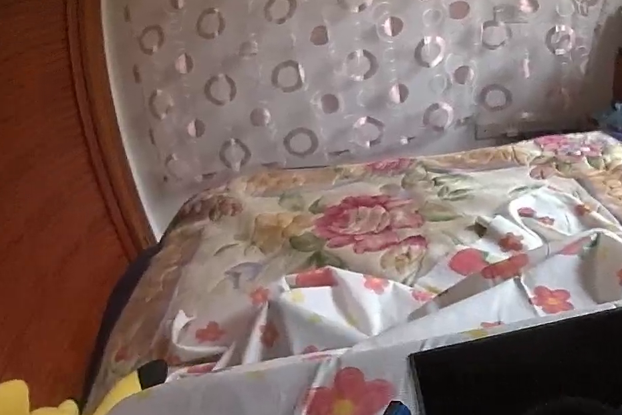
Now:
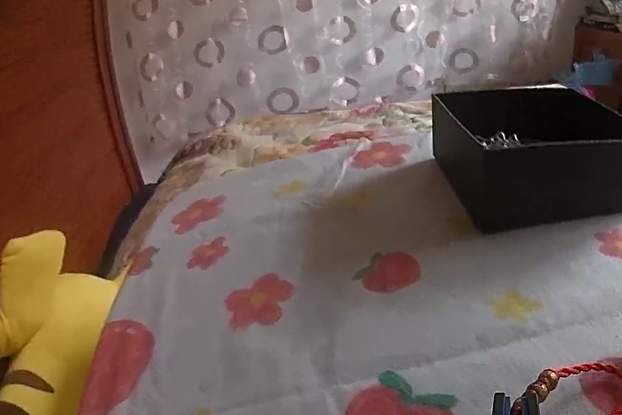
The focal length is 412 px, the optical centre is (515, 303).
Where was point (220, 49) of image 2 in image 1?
[232, 85]
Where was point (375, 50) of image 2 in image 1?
[399, 87]
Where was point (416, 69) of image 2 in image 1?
[444, 107]
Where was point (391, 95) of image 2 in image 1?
[418, 136]
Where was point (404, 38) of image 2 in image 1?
[430, 73]
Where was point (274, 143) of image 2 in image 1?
[278, 209]
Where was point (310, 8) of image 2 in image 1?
[326, 41]
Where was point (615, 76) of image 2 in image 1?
out of view
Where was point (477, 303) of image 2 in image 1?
out of view
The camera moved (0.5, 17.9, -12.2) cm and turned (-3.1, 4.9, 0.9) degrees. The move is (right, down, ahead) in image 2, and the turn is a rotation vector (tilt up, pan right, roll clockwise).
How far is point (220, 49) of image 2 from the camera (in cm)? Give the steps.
In image 1: (232, 85)
Lens distortion: too large to triangulate
Depth by eye ≈ 124.5 cm
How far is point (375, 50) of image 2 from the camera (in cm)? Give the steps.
In image 1: (399, 87)
Lens distortion: too large to triangulate
Depth by eye ≈ 163.3 cm
